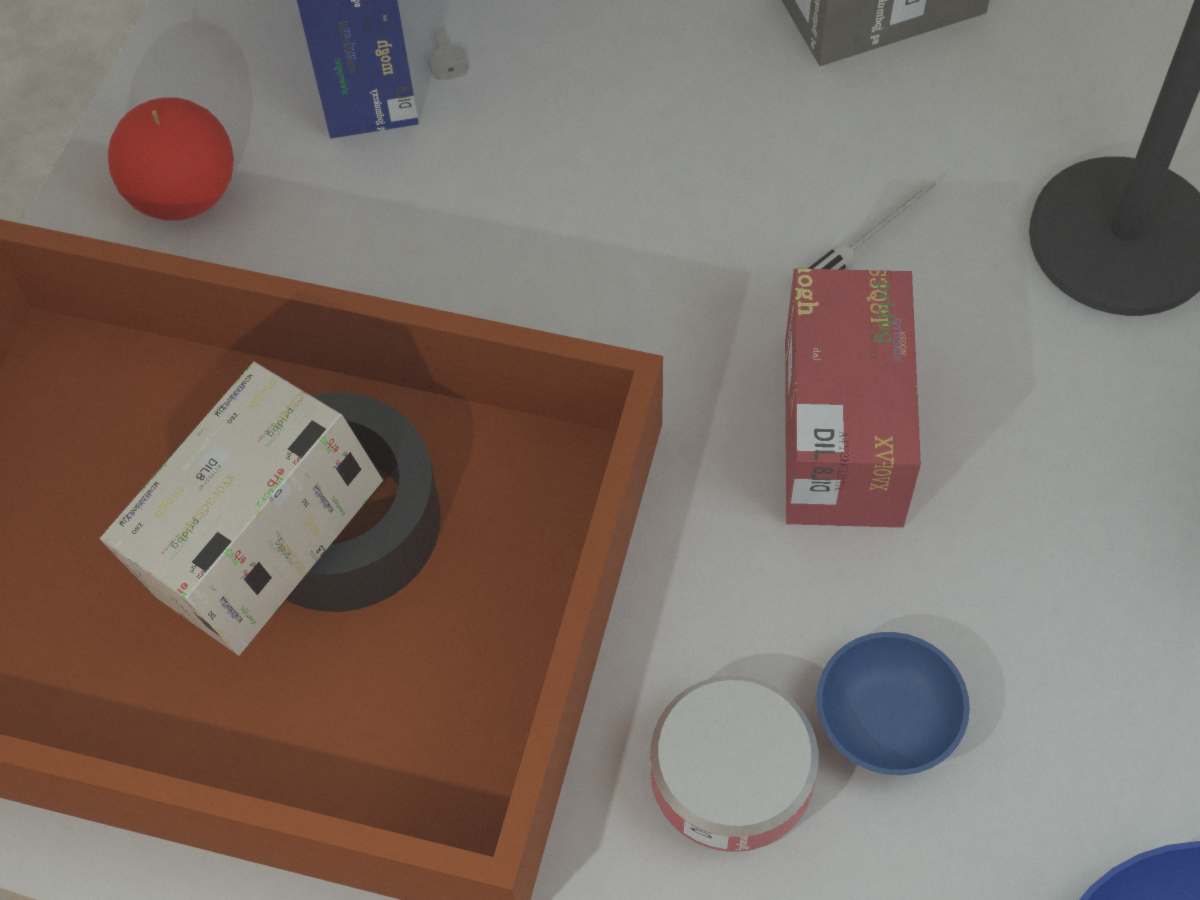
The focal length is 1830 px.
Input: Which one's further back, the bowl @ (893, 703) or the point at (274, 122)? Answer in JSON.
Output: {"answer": "point at (274, 122)"}
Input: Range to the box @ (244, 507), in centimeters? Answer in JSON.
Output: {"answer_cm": 89.0}
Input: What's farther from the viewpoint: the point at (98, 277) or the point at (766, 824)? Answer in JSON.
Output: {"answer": "point at (98, 277)"}
